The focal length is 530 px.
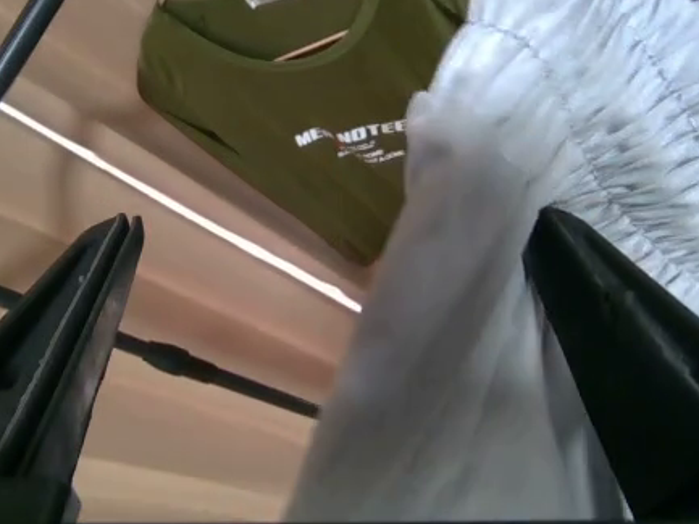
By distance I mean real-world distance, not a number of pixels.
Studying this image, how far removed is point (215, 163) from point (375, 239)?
0.924ft

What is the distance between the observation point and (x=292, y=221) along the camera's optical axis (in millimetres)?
844

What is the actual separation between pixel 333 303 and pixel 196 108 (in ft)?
1.49

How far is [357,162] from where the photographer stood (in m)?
0.66

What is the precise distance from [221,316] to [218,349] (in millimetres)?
55

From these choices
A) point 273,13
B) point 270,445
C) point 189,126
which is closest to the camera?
point 273,13

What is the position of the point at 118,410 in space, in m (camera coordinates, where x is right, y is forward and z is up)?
(-0.365, 0.799, -0.234)

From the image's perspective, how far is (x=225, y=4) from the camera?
1.570 feet

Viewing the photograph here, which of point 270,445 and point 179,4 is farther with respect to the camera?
point 270,445

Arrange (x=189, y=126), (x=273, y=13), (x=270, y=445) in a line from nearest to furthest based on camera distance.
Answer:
1. (x=273, y=13)
2. (x=189, y=126)
3. (x=270, y=445)

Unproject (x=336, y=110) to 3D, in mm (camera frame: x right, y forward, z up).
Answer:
(-16, 580, 168)

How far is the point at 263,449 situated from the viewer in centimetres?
105.2

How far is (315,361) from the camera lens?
3.535 feet

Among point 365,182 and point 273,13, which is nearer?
point 273,13

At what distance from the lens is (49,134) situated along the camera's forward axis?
0.56 meters

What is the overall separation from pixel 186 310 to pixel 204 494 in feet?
1.22

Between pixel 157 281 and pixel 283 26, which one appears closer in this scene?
pixel 283 26

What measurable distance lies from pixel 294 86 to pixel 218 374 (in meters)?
0.36

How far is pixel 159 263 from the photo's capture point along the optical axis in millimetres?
759

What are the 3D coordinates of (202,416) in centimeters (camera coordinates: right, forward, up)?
(-26.8, 93.5, -28.0)

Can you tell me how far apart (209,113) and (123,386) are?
465 millimetres

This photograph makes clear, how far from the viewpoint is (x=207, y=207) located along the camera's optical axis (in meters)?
0.72

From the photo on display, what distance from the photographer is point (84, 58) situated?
23.62 inches
